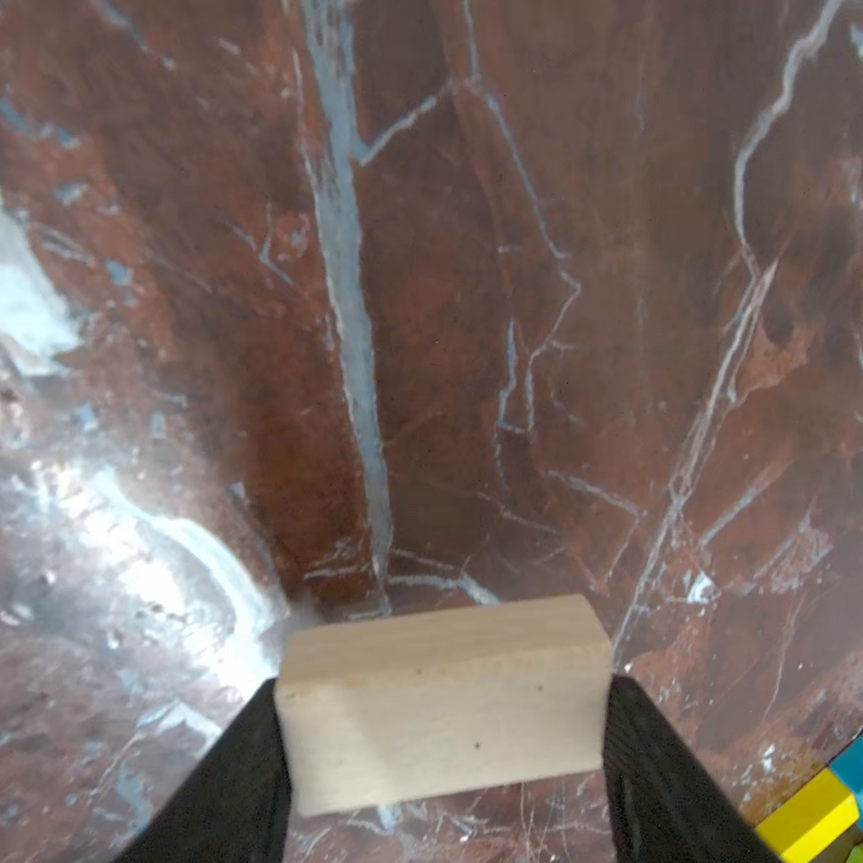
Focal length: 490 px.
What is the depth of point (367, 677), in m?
0.082
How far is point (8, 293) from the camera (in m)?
0.076
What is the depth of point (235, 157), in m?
0.079
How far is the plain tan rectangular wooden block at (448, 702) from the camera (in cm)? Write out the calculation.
Physical size ~ 5.7 cm
Opposite edges: (281, 725), (610, 680)
Size in pixels = sqrt((610 - 281)**2 + (725 - 680)**2) = 332 px
Depth = focal length * physical size / size in pixels = 490 * 5.7 / 332 = 8.4 cm
